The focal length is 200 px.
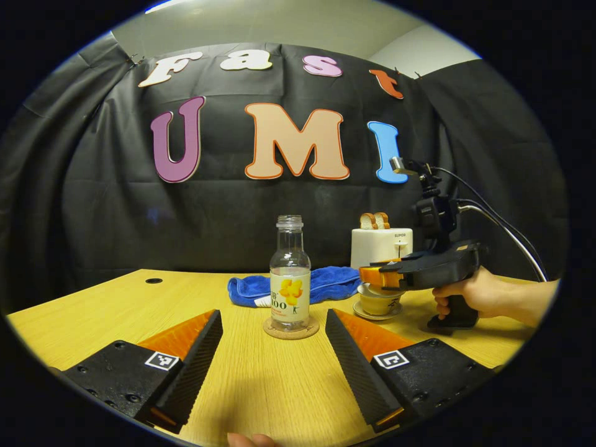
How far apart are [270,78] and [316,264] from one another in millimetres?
839

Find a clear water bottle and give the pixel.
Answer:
(290, 273)

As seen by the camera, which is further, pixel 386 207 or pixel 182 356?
pixel 386 207

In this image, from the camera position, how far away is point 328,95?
0.651 m

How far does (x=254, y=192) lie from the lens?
1.947 ft

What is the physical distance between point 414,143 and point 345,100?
0.365 metres

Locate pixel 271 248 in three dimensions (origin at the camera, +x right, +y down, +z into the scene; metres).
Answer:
(-0.082, 0.090, 0.614)

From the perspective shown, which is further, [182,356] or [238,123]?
[238,123]

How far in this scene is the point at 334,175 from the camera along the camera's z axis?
642mm

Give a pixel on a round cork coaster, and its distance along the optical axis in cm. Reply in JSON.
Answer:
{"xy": [291, 330], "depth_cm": 25.7}

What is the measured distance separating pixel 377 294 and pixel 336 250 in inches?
14.72

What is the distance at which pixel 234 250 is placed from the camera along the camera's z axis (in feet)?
1.954

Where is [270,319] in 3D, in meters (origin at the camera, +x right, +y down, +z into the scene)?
(-0.042, 0.186, 0.300)

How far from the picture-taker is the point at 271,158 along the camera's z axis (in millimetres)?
589

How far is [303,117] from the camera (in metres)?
0.618

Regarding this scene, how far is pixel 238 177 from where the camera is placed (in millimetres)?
579

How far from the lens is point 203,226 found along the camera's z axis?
572 mm

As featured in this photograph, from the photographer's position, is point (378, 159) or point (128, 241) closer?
point (128, 241)

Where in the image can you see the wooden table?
(81, 316)

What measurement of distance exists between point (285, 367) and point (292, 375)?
0.70 inches

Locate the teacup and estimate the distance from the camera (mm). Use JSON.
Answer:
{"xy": [378, 304], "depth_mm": 276}
